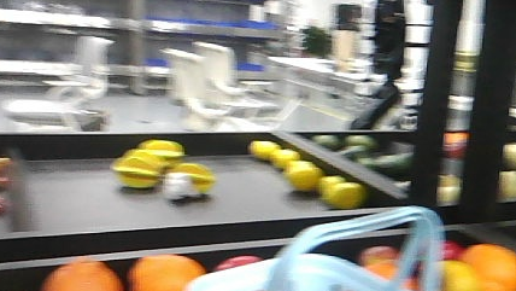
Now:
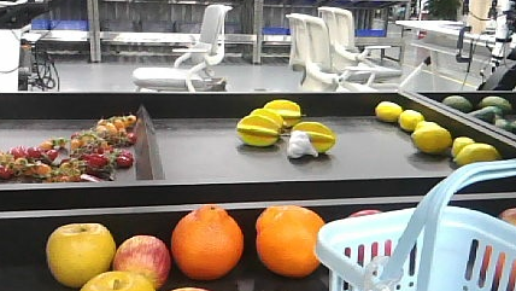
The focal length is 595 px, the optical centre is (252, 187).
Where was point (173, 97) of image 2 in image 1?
[46, 138]
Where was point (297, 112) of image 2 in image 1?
[177, 152]
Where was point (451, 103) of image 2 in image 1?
[320, 141]
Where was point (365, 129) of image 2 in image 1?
[243, 168]
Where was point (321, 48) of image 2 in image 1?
[201, 85]
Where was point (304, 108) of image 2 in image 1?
[184, 147]
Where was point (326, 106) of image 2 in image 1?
[204, 146]
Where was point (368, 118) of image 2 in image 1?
[245, 157]
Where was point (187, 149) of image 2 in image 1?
[63, 193]
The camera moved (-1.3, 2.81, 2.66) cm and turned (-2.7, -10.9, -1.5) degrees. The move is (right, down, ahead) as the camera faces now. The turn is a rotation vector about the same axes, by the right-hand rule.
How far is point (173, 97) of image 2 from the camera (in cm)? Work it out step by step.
In image 1: (46, 138)
Lens distortion: small
With the camera's turn undone = (46, 138) rotated by (2.7, 10.9, 1.5) degrees = (167, 109)
Parallax in y = 109 - 97 = 12 px
Pixels from centre = 109 - 187 = -78 px
Depth = (focal length · move down - pixels from centre · move ahead) / parallax = (595 · 2.81 - (-78) · 2.66) / 12 = (1671.95 - (-207.48)) / 12 = 1879.43 / 12 = 156.6 cm
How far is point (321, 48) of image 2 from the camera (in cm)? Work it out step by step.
In image 1: (201, 85)
Lens distortion: small
With the camera's turn undone = (201, 85) rotated by (2.7, 10.9, 1.5) degrees = (318, 56)
Parallax in y = 56 - 48 = 8 px, too small to triangulate
Depth ≈ 306.3 cm
